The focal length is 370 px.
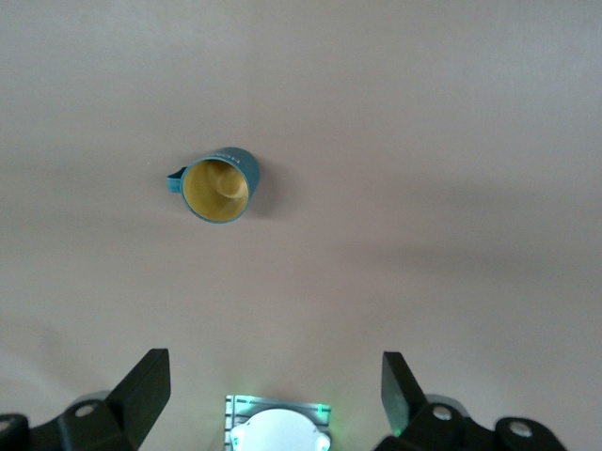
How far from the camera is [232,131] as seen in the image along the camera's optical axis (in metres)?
0.499

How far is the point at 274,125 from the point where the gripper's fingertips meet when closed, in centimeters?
38.5

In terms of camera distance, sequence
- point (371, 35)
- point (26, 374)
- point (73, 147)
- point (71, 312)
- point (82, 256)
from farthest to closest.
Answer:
point (26, 374), point (71, 312), point (82, 256), point (73, 147), point (371, 35)

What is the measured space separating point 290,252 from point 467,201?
0.271 meters

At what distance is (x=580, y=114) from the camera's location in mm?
472

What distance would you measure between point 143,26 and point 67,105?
155 millimetres

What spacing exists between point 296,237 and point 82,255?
1.136 ft

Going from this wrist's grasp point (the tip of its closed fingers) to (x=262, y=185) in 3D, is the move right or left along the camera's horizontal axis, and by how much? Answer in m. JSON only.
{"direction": "left", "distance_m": 0.047}

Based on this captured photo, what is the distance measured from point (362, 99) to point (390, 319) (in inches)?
13.81

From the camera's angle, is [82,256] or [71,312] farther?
[71,312]

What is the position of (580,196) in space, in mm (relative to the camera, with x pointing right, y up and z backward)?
(394, 43, -512)

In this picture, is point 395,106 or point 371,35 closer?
point 371,35

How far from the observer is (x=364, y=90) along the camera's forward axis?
47.2cm

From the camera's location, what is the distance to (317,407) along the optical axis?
678 mm

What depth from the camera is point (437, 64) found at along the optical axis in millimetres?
457

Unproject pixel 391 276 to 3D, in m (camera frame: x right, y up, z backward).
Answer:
(0.138, -0.078, -0.570)

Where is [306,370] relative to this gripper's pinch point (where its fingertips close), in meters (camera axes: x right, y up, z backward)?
(0.016, -0.196, -0.483)

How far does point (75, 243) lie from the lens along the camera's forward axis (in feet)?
1.876

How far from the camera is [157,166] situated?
521 millimetres

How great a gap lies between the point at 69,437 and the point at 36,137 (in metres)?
0.556

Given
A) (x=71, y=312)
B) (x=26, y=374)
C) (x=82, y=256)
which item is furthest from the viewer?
(x=26, y=374)

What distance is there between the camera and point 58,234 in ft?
1.858

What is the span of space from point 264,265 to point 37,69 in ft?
1.341

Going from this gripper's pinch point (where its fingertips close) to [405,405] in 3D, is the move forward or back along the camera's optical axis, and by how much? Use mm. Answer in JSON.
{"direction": "back", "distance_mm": 50}

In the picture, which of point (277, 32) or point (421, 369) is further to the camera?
point (421, 369)

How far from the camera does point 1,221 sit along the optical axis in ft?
1.844

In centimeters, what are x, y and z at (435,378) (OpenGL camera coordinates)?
(23.5, -26.8, -64.1)
